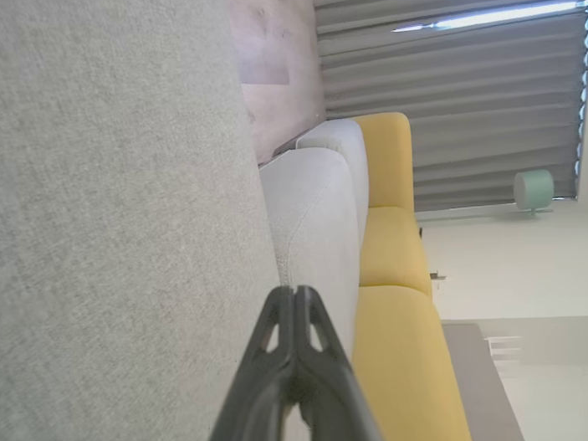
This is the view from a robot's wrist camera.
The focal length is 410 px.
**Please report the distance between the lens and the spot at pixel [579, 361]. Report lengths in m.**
Depth: 1.857 m.

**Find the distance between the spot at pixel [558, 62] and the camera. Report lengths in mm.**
3204 mm.

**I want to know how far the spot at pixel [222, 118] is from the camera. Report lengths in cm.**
The spot at pixel [222, 118] sits about 32.4 cm away.

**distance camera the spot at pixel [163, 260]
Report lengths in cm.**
About 21.3 cm.

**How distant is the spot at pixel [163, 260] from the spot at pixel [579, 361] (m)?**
Roughly 2.273 m.

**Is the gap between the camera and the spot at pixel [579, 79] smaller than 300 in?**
Yes

